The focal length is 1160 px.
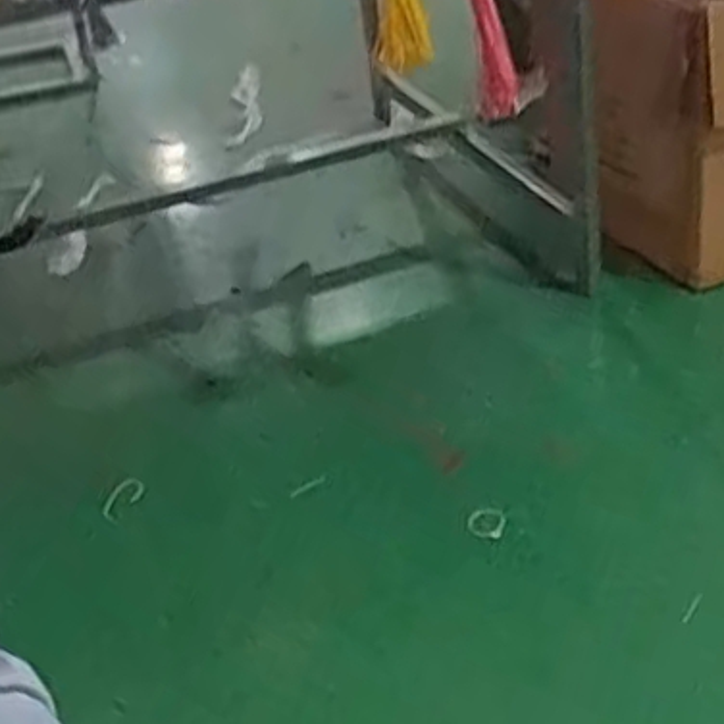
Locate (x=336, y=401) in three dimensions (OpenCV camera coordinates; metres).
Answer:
(-0.045, 0.069, 2.034)

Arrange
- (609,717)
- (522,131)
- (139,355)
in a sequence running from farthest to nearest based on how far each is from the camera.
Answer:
1. (522,131)
2. (139,355)
3. (609,717)

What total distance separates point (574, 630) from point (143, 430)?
2.860 ft

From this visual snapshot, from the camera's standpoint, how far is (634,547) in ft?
5.822

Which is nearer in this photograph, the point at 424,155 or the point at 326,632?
the point at 326,632

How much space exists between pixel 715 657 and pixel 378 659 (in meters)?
0.563

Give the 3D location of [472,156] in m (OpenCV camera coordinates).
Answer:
(0.237, -0.438, 2.486)

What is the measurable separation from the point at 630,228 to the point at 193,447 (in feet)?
3.064

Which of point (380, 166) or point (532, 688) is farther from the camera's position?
point (380, 166)

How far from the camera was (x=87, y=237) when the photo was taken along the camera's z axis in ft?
8.240

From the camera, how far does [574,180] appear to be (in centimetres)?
224.2

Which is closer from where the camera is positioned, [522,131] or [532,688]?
[532,688]

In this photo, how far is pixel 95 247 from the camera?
252.8 centimetres

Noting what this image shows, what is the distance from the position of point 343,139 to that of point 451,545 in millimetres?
1368

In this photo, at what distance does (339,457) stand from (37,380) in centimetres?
68.0

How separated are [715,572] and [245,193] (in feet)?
4.570

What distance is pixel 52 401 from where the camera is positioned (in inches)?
89.72

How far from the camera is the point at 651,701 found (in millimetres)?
1758

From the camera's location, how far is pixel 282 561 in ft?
6.681

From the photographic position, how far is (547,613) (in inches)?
72.27

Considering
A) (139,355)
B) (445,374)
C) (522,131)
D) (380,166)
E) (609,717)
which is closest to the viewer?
(609,717)

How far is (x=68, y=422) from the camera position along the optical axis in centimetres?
224.2

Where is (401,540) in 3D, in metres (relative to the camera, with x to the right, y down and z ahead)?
(0.066, 0.297, 1.931)
